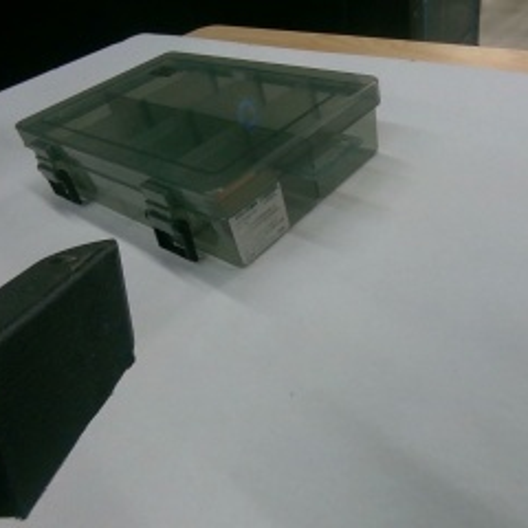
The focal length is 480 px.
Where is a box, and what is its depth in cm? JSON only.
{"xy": [207, 144], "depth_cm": 25.1}
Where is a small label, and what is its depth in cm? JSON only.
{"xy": [258, 225], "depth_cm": 23.2}
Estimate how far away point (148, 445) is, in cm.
17.1
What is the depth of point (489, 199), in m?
0.250
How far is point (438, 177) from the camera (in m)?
0.273
